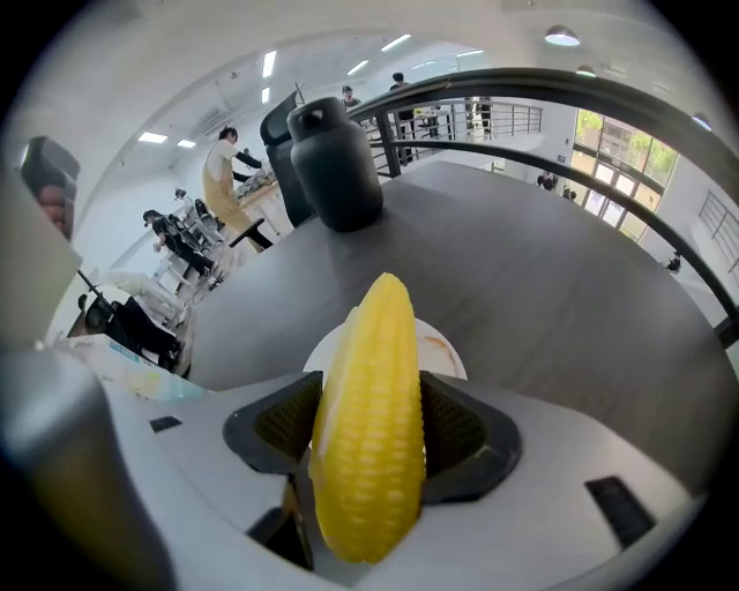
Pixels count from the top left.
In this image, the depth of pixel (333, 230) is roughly 33.3 cm.
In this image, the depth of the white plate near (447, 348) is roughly 14.8 cm.
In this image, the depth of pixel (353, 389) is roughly 6.8 cm.
